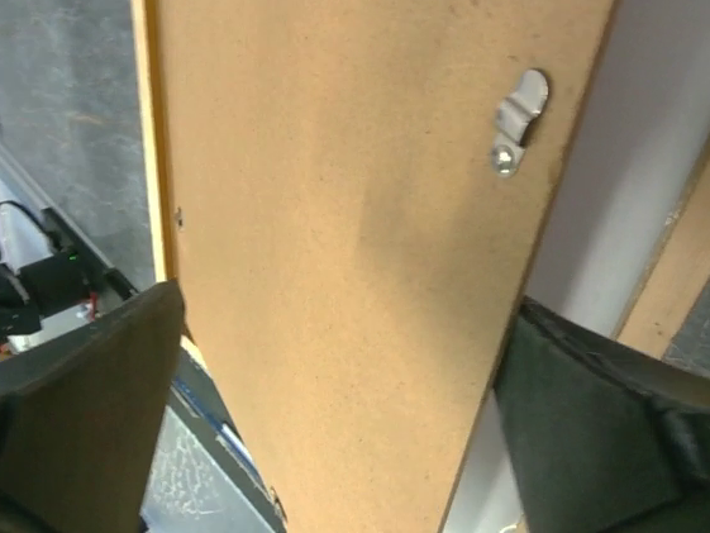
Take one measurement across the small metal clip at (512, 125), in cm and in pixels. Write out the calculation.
Physical span ≈ 2.2 cm
Edges: (494, 168), (537, 70)
Span in pixels = √((537 − 494)² + (168 − 70)²) = 107 px
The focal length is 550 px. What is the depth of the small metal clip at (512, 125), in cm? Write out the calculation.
Distance from the camera = focal length × physical span / span in pixels = 550 × 2.2 / 107 = 11.3 cm
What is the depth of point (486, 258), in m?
0.12
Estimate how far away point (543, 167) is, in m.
0.10
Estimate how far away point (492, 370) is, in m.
0.13
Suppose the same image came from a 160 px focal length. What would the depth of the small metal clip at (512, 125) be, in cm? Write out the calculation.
Distance from the camera = focal length × physical span / span in pixels = 160 × 2.2 / 107 = 3.3 cm
